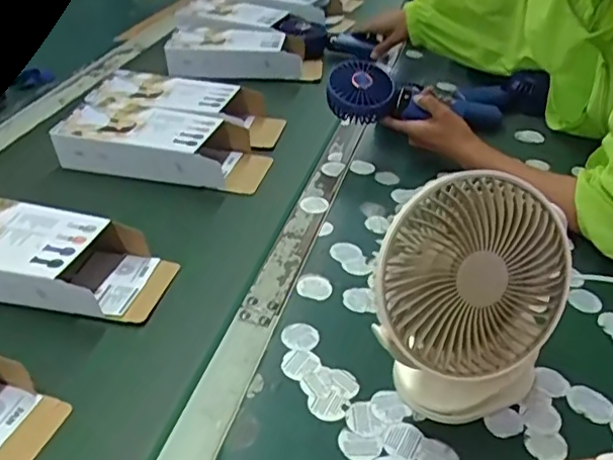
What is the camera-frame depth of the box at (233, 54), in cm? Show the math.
Edges: (166, 58), (321, 61)
Real size parallel to the image plane ≈ 24.6 cm
Apparent size = √((321 − 166)² + (61 − 58)²) = 155 px
Focal length ≈ 590 px
Depth = focal length × real size ÷ apparent size = 590 × 24.6 ÷ 155 = 93.6 cm
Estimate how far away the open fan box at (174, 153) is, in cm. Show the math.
Edges: (50, 129), (272, 162)
Real size parallel to the image plane ≈ 27.6 cm
Apparent size = √((272 − 50)² + (162 − 129)²) = 224 px
Depth = focal length × real size ÷ apparent size = 590 × 27.6 ÷ 224 = 72.7 cm
